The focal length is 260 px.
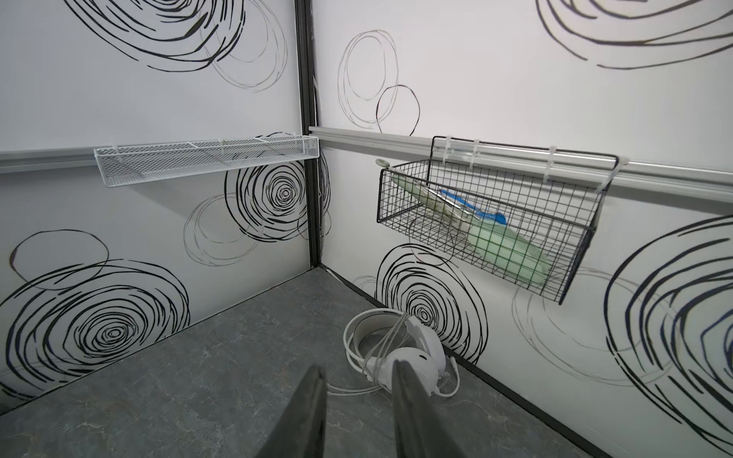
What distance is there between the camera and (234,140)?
62.6 centimetres

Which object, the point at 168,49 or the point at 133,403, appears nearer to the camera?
the point at 133,403

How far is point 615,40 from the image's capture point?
0.318 metres

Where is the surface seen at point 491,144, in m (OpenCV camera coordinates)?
(0.218, -0.128, 0.419)

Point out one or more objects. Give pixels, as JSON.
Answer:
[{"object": "white headphones", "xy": [412, 357]}]

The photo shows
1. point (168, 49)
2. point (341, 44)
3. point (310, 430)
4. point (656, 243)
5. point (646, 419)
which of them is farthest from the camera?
point (341, 44)

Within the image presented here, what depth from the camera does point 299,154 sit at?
2.266 ft

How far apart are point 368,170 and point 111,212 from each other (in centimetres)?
57.1

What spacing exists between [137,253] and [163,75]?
0.362 m

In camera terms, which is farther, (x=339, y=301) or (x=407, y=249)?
(x=339, y=301)

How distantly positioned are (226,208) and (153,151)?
21.1 cm

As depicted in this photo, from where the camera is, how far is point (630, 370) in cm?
39.1

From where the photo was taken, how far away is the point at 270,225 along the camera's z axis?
78.9 centimetres

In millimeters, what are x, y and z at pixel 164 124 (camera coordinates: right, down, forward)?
(-412, -206, 544)

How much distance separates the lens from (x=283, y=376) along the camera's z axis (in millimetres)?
520

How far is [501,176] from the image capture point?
0.425 metres

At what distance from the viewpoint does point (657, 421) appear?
380mm

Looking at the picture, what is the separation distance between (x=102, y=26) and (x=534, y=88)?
0.732m
